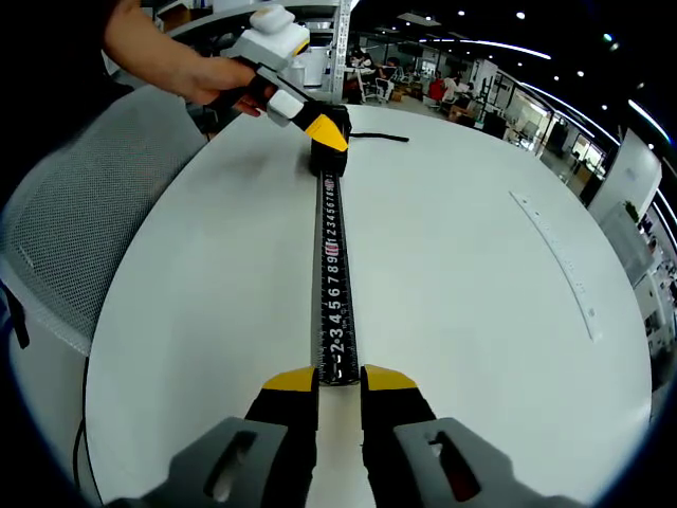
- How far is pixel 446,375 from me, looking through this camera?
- 13 cm
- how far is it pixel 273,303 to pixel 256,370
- 5 cm
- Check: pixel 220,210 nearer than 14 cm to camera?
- no
